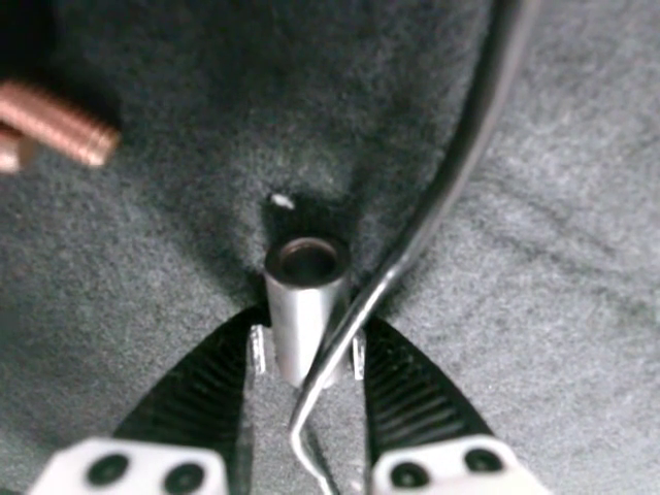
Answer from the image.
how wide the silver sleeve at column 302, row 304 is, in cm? 1.8
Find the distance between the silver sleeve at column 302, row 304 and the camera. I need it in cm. 10.4
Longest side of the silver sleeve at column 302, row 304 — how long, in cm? 3.3
